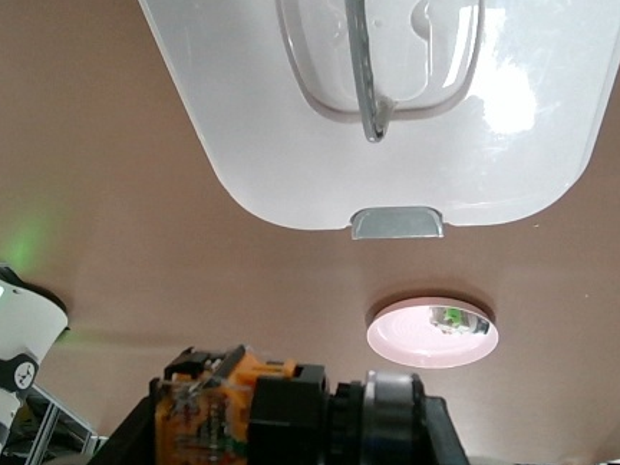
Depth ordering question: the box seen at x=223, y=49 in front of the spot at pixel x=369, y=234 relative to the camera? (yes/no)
Yes.
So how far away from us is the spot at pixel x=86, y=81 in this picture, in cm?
50.2 cm.
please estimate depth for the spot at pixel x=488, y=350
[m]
0.806 m.
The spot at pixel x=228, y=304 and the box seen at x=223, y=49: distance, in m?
0.552 m.
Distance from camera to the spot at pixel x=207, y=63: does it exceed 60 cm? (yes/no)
No.
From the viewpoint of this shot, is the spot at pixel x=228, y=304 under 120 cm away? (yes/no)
Yes.
